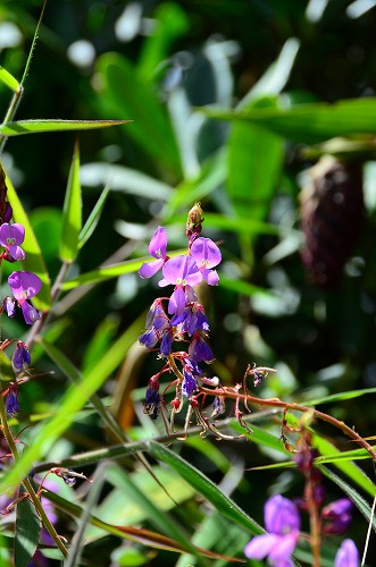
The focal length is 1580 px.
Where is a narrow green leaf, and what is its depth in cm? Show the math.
Pixel: (128, 530)
Opposite edges: (47, 496), (242, 561)
Size in the image = sqrt((242 - 47)^2 + (561 - 496)^2) = 206 px
Actual size ≈ 4.5 cm
Depth = focal length * actual size / size in the image = 1580 * 4.5 / 206 = 34.5 cm
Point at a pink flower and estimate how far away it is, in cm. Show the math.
Pixel: (156, 253)
Opposite edges: (148, 277), (164, 228)
Size in the image = sqrt((164 - 148)^2 + (277 - 228)^2) = 52 px
Actual size ≈ 1.1 cm
Depth = focal length * actual size / size in the image = 1580 * 1.1 / 52 = 33.4 cm
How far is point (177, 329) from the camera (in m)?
0.320
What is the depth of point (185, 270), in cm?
31.7
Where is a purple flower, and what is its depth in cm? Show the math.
Pixel: (181, 281)
Opposite edges: (176, 313), (183, 255)
Size in the image = sqrt((183 - 176)^2 + (313 - 255)^2) = 58 px
Actual size ≈ 1.2 cm
Depth = focal length * actual size / size in the image = 1580 * 1.2 / 58 = 32.7 cm
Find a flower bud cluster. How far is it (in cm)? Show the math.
Pixel: (180, 311)
Opposite edges: (175, 408), (198, 204)
Size in the image = sqrt((198 - 175)^2 + (408 - 204)^2) = 205 px
Actual size ≈ 4.2 cm
Depth = focal length * actual size / size in the image = 1580 * 4.2 / 205 = 32.4 cm
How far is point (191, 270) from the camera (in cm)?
31.7
